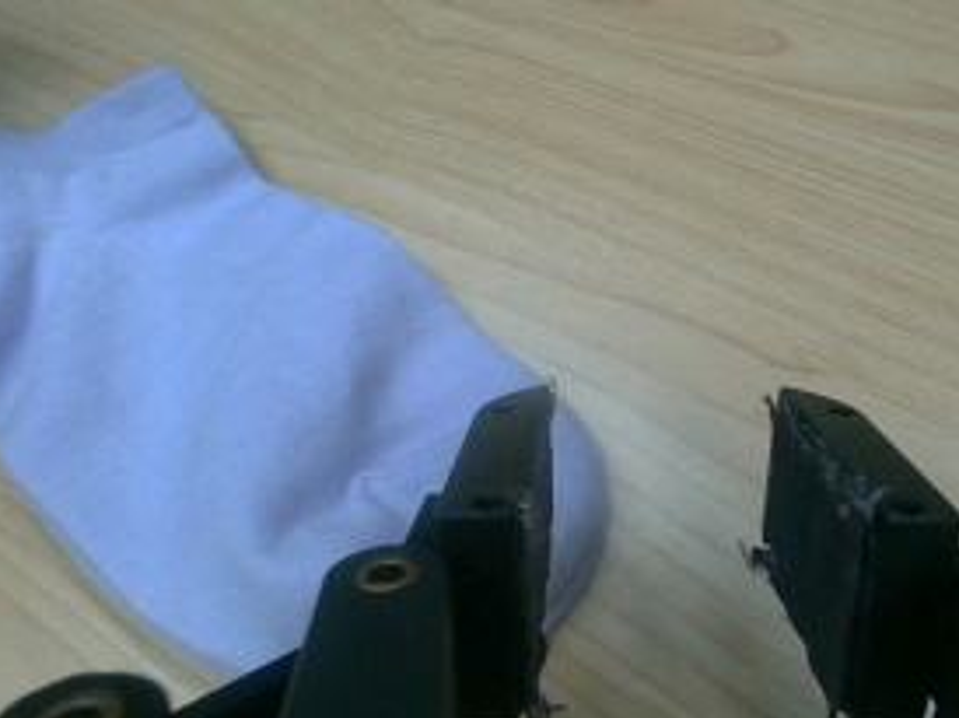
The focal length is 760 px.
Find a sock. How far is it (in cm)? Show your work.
Location: (201, 390)
Opposite edges: (22, 492), (273, 186)
Size in pixels = sqrt((273 - 22)^2 + (492 - 186)^2) = 396 px
Physical size ≈ 8.5 cm
Depth = focal length * physical size / size in pixels = 760 * 8.5 / 396 = 16.3 cm
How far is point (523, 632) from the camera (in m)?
0.075
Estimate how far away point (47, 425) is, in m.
0.151
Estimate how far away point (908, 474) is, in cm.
7.7
